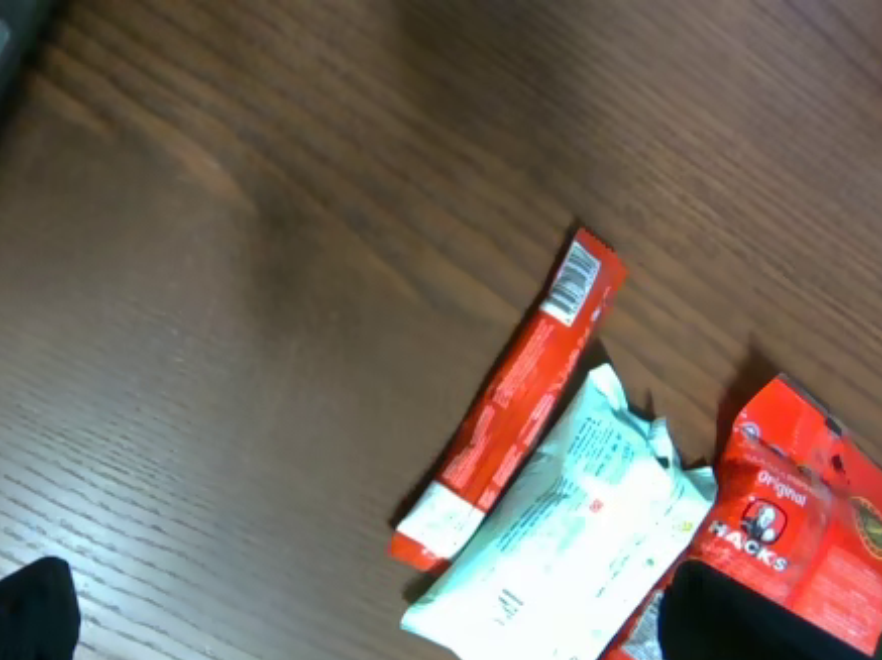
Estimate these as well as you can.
hand lateral shift for the red snack pouch seen at [509, 414]	6.0 centimeters right.
approach-axis distance from the gripper tips to the red snack pouch seen at [509, 414]	16.1 centimeters.
